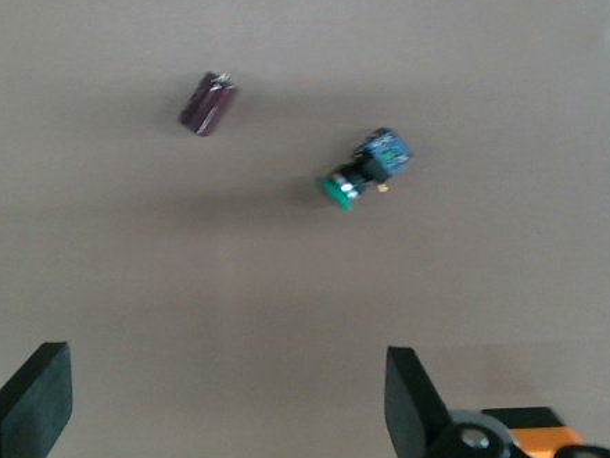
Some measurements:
The move that takes the tool tip to the dark maroon cylinder, in its own frame, is 33 mm left, 81 mm up and 312 mm forward.
